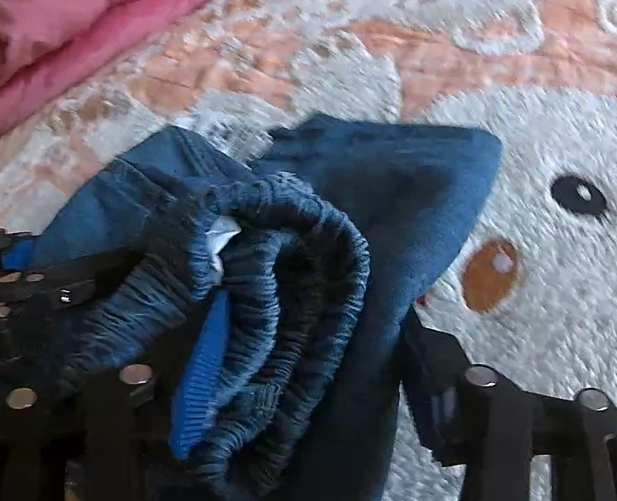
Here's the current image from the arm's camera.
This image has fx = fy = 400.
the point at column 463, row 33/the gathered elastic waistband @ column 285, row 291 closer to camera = the gathered elastic waistband @ column 285, row 291
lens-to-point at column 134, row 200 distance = 16cm
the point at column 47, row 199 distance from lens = 30cm
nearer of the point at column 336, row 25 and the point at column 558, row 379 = the point at column 558, row 379
